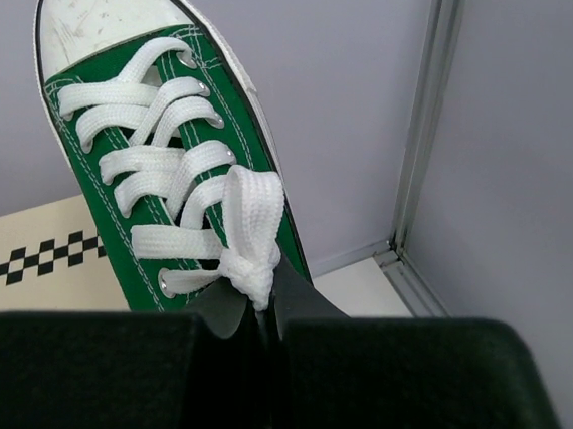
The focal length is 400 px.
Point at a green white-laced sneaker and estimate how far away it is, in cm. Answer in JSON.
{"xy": [156, 114], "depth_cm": 14.2}
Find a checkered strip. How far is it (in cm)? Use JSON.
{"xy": [23, 264], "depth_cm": 32.0}
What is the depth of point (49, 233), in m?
0.34
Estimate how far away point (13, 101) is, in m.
0.43
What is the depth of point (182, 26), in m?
0.15
